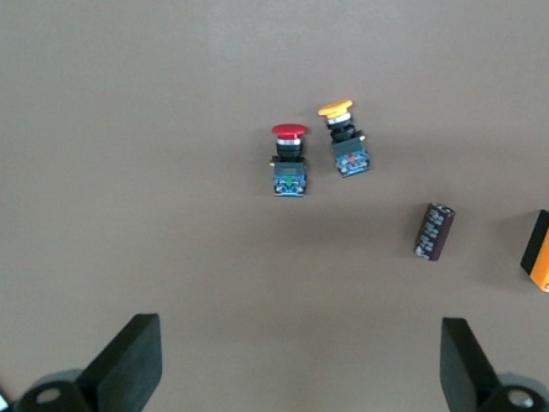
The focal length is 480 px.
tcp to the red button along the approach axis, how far 36.4 centimetres
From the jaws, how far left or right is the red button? left 4.1 centimetres
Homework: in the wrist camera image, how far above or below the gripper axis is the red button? up 4.4 centimetres
